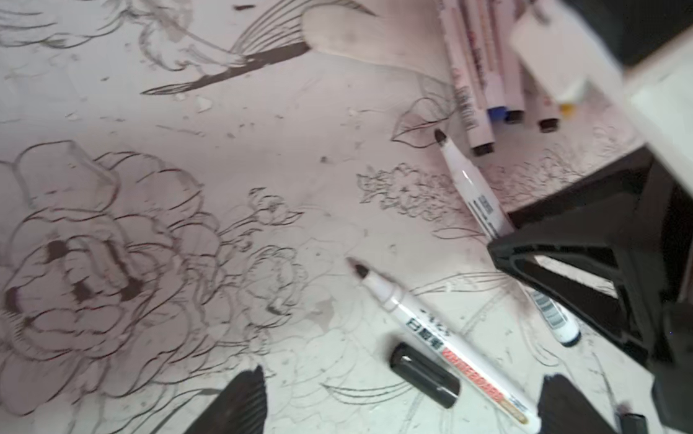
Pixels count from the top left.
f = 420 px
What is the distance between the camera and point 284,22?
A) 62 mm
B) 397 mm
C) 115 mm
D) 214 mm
D)
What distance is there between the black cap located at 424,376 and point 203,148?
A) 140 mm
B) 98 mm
A)
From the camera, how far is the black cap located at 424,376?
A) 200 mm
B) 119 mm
A)
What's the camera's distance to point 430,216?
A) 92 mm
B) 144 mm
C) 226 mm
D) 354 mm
C)
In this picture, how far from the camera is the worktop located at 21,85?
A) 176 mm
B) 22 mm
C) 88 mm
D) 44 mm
A)
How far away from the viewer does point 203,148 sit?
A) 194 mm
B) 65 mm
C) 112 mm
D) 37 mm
A)
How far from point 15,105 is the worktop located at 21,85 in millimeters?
8 mm
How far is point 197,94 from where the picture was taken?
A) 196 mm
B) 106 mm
A)
